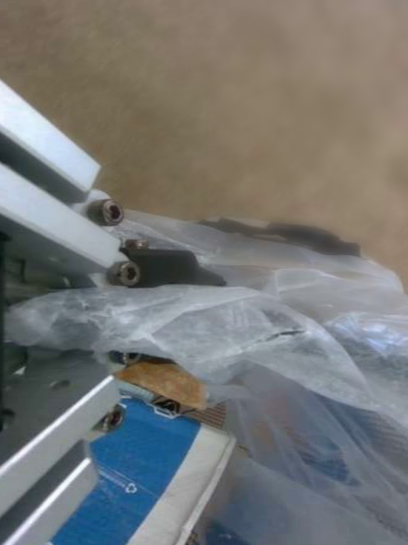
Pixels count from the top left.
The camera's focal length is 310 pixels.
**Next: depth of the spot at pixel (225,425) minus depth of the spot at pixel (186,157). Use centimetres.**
-19.8

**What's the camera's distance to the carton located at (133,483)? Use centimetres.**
20.2

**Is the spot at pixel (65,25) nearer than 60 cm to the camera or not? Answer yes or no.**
yes

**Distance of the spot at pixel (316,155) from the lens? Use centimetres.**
53.4

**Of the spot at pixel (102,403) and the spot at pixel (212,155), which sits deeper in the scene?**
spot at pixel (212,155)

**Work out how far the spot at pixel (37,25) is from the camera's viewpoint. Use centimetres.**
31.1

